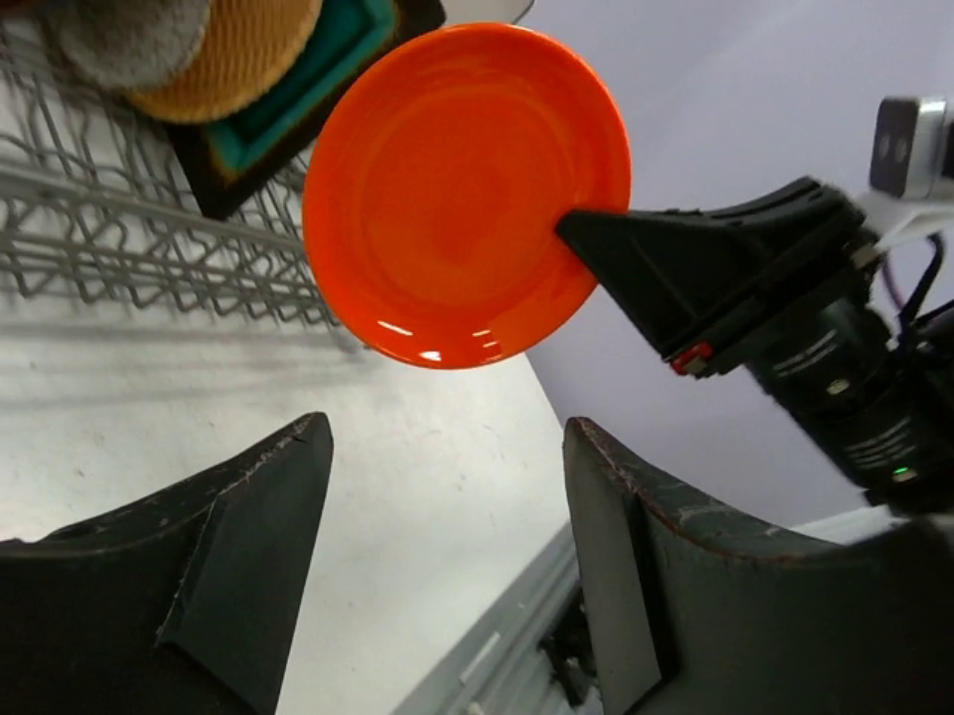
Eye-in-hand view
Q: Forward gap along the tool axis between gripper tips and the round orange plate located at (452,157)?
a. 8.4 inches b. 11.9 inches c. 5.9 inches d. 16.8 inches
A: c.
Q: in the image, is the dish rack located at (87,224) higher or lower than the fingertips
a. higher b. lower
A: a.
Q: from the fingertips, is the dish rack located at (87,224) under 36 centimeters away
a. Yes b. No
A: a.
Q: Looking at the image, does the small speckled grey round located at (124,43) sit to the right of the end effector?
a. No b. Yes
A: a.
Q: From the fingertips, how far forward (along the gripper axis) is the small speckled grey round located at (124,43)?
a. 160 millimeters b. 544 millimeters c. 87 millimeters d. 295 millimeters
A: d.
